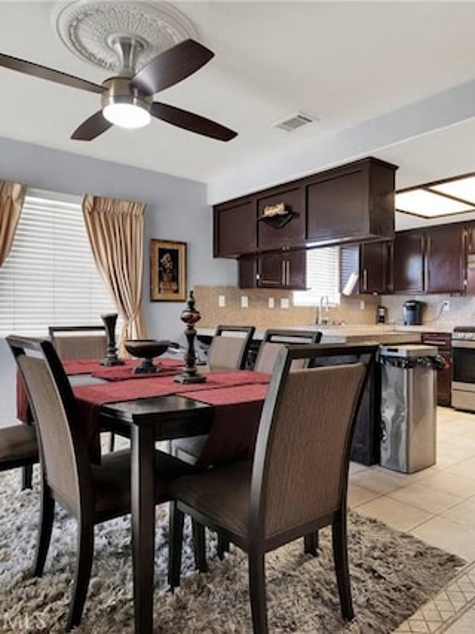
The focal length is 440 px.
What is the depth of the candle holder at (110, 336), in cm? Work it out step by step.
Endpoints: (107, 313), (113, 366)
True size ~ 32.8 cm
Size in pixels = sqrt((113 - 107)**2 + (366 - 313)**2) = 53 px
Distance from the camera = focal length * true size / size in pixels = 440 * 32.8 / 53 = 272.3 cm
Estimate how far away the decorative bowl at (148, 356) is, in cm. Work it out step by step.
Endpoints: (124, 345), (170, 345)
True size ~ 22.5 cm
Size in pixels = 170 - 124 = 46 px
Distance from the camera = focal length * true size / size in pixels = 440 * 22.5 / 46 = 215.2 cm
